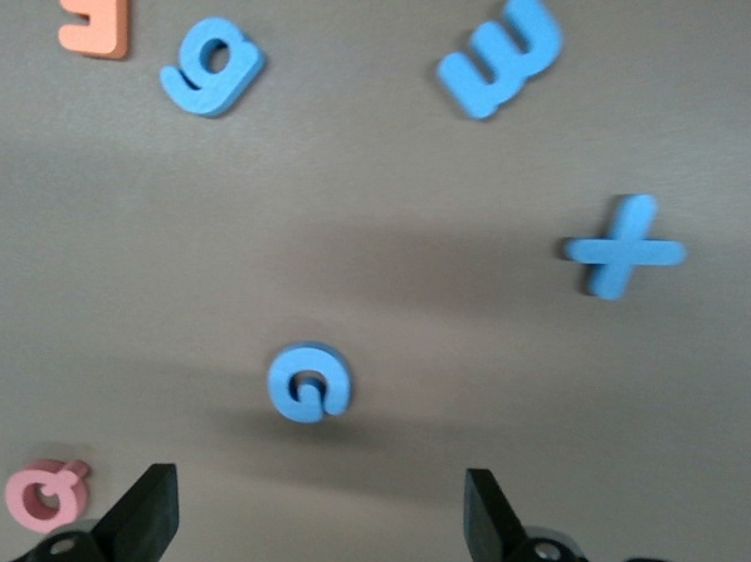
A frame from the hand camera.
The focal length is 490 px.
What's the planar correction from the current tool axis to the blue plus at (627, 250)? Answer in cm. Go 10.8 centimeters right and 8.1 centimeters up.
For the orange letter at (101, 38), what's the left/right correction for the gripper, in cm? Roughly 7.6 centimeters left.
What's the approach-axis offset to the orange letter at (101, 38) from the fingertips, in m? Looks like 0.016 meters.
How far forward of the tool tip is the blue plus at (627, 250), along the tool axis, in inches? 0.6 inches along the approach axis.
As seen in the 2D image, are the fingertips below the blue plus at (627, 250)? Yes.
